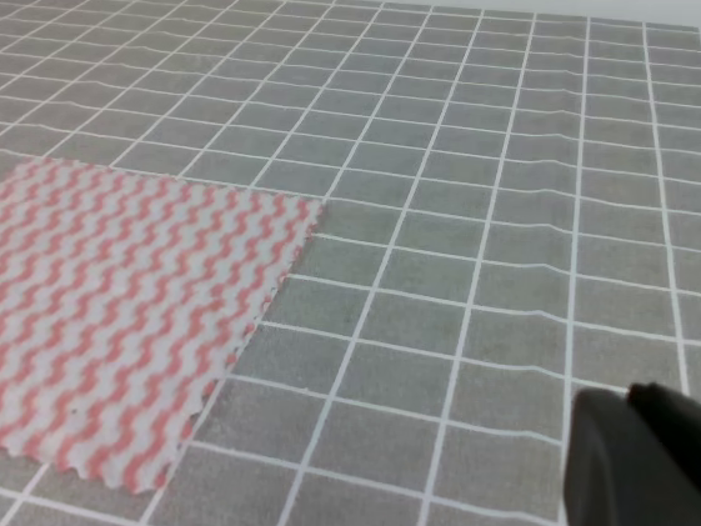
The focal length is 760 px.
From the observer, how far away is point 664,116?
540mm

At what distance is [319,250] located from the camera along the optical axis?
0.406 m

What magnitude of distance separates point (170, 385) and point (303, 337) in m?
0.064

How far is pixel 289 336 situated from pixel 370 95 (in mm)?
280

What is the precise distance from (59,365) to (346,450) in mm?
133

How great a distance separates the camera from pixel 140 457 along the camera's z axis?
28.8 cm

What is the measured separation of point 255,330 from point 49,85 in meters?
0.342

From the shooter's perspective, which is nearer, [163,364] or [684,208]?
[163,364]

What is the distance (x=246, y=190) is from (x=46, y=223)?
114 millimetres

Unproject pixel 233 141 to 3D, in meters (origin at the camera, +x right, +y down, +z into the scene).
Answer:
(-0.079, -0.081, 0.510)

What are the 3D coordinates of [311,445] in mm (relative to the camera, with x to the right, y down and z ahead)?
(-15, 71, 295)

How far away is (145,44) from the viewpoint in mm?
661

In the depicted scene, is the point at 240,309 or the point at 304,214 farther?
the point at 304,214

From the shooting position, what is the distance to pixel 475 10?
738mm

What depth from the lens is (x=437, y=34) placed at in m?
0.687

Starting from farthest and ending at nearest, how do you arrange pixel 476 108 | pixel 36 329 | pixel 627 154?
1. pixel 476 108
2. pixel 627 154
3. pixel 36 329

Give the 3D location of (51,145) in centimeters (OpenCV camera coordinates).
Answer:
(-19.7, -7.8, 50.3)

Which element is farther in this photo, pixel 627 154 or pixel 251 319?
pixel 627 154

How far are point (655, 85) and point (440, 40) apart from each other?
7.24 inches

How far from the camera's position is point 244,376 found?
12.82 inches

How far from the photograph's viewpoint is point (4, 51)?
64.2 cm

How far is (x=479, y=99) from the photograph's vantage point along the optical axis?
570 millimetres

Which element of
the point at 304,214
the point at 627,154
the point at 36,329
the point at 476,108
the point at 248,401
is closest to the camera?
the point at 248,401
